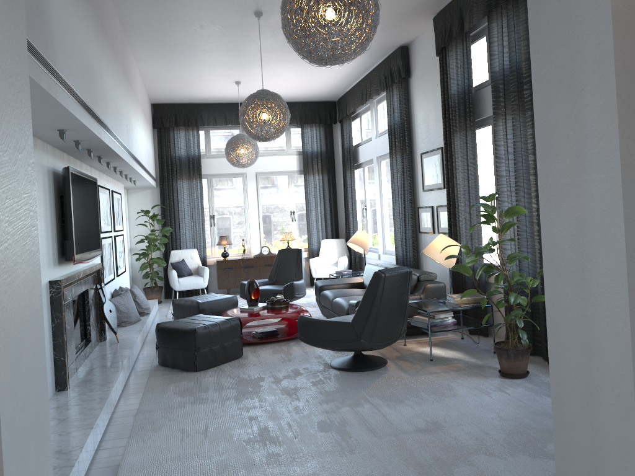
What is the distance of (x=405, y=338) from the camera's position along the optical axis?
5364 millimetres

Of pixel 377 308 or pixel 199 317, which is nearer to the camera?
pixel 377 308

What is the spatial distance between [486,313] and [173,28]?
14.1ft

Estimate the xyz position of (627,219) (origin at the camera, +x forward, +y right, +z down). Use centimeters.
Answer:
(121, 69, 1)

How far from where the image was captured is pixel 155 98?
8.93 metres

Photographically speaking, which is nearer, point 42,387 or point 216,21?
point 42,387

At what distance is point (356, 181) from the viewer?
31.5ft

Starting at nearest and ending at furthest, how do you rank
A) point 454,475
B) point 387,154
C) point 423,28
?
point 454,475
point 423,28
point 387,154

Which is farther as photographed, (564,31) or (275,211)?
(275,211)

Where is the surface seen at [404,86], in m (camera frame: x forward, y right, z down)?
(6.89, 1.09, -1.62)

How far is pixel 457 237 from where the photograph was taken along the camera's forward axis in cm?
569

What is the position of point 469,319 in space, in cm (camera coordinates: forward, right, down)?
(492, 136, 93)

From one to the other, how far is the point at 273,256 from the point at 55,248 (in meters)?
5.47

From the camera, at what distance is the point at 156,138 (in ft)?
30.7

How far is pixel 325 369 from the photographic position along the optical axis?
4420 millimetres

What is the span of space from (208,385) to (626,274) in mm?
3578

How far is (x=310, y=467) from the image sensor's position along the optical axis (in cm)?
271

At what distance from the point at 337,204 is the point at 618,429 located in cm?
880

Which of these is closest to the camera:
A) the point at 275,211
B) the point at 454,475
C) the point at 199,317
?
the point at 454,475

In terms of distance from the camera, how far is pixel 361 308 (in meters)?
4.14

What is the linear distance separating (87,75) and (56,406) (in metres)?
2.10

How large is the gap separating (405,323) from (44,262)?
8.88ft

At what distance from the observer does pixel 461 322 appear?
4.81m
